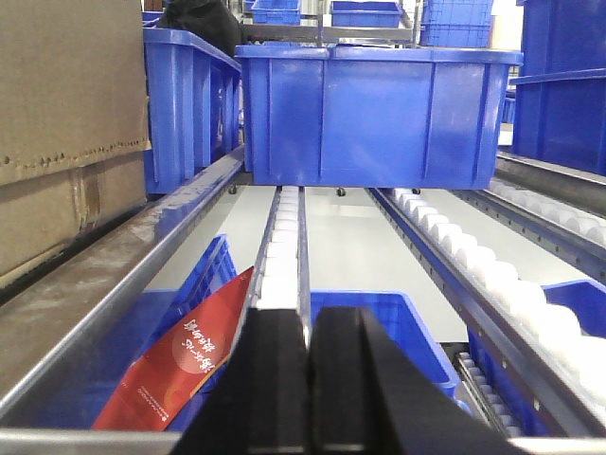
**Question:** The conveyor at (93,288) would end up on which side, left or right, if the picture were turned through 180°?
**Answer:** right

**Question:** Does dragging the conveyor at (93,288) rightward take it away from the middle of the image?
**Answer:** no

